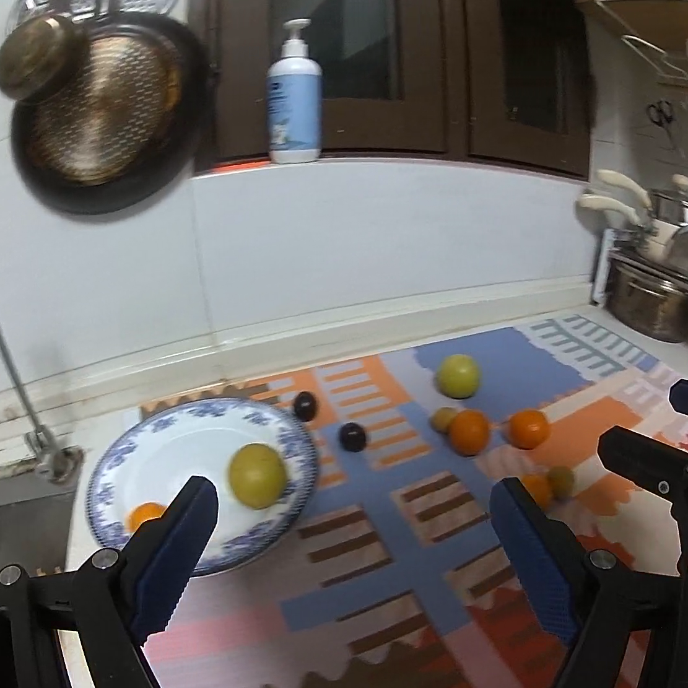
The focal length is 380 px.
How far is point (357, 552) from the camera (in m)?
0.25
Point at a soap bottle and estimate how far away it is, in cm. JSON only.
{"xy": [294, 92], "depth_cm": 32.8}
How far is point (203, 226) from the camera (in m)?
0.37
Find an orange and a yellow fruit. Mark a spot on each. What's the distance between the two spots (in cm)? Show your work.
Orange: at (469, 428), depth ≈ 32.0 cm
Yellow fruit: at (256, 472), depth ≈ 26.8 cm
Difference across the image ≈ 17.5 cm
Depth difference = 32.0 - 26.8 = 5.2 cm
Distance = √(difference across the image² + depth difference²) = √(17.5² + 5.2²) = 18.3 cm
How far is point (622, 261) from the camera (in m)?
0.56
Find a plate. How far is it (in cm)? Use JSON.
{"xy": [191, 439], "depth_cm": 35.5}
